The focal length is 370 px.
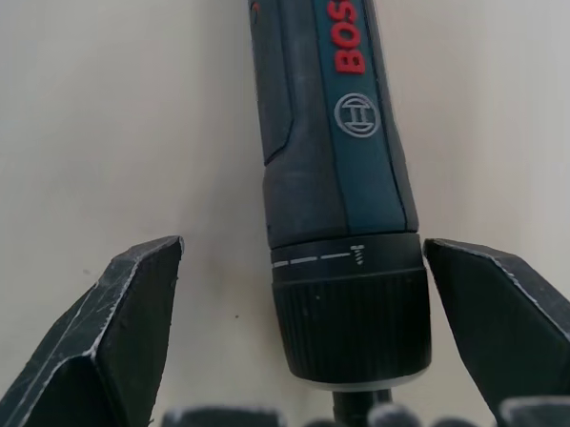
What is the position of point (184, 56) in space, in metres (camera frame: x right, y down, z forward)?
(-0.031, -0.049, 0.116)

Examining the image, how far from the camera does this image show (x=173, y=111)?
0.368 ft

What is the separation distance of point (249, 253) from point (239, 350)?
0.087ft

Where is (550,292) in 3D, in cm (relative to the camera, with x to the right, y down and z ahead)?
(4.7, 1.4, 6.7)

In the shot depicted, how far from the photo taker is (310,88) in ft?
0.29

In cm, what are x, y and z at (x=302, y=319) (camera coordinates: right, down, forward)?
(0.4, 2.4, 8.7)

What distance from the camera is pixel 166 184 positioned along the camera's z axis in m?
0.11

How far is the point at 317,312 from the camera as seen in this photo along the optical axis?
8.4 centimetres

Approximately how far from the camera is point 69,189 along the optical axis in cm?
10.3

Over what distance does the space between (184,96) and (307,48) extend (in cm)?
4.3

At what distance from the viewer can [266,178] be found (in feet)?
0.31

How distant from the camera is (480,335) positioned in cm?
8.3

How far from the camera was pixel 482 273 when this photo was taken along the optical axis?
79 millimetres

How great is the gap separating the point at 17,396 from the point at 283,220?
5.8 cm

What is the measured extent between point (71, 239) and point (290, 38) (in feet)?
0.26

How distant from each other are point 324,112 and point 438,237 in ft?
0.18

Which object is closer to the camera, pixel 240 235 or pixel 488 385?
pixel 488 385

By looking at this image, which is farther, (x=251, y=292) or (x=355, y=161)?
(x=251, y=292)

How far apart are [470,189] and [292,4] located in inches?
3.04

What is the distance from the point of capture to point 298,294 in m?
0.09

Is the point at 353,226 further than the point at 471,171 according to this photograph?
No
